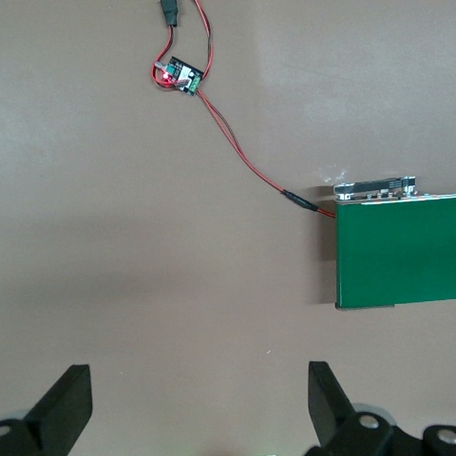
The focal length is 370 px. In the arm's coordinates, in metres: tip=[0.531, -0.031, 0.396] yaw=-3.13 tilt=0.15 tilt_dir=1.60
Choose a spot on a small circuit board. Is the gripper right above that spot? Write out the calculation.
Small circuit board: at (180, 73)
Where the gripper would land: (217, 209)
Error right in the picture ~ -0.045 m
Error up in the picture ~ 0.193 m
Picture right, in the arm's axes = (cos(yaw), sin(yaw)) = (cos(-3.13), sin(-3.13)) = (-1.000, -0.012)
Picture up, in the arm's axes = (-sin(yaw), cos(yaw)) = (0.012, -1.000)
Move = error right * picture right + error up * picture up = -0.045 * (-1.000, -0.012) + 0.193 * (0.012, -1.000) = (0.047, -0.192) m
New position = tip + move = (0.531, -0.031) + (0.047, -0.192) = (0.578, -0.223) m
Length of the move = sqrt(0.047**2 + (-0.192)**2) = 0.198 m
Lined up (within 0.02 m)? 0.198 >= 0.02, so no
